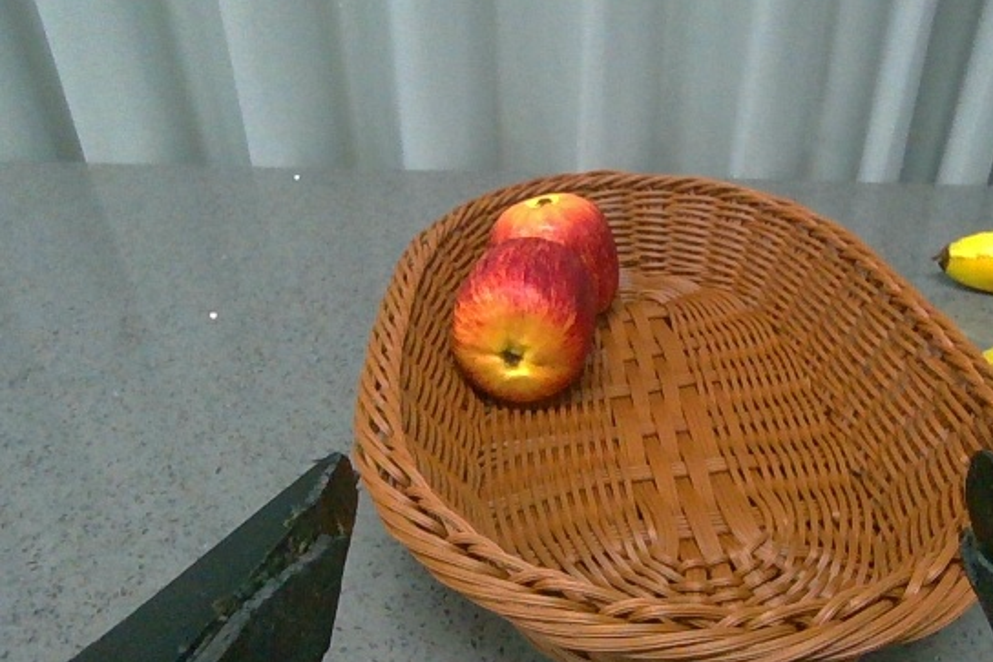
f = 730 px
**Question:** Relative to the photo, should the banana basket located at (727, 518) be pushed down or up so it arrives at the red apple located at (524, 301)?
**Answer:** up

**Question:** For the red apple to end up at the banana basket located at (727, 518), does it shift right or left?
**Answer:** right

